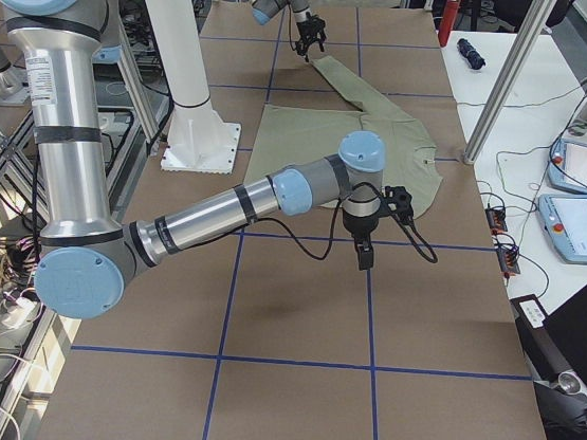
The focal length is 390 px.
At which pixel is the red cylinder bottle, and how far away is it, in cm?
(448, 17), 199.0 cm
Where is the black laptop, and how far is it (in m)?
(581, 355), 0.922 m
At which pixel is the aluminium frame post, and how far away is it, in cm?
(514, 73), 113.4 cm
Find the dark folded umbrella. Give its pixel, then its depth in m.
(476, 61), 1.960 m
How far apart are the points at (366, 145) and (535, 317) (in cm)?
83.8
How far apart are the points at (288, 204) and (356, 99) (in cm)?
120.3
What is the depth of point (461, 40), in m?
2.142
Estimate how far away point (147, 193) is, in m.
1.351
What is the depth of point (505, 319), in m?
1.087
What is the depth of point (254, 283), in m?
1.151
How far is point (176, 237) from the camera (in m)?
0.740
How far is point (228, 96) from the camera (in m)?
1.689
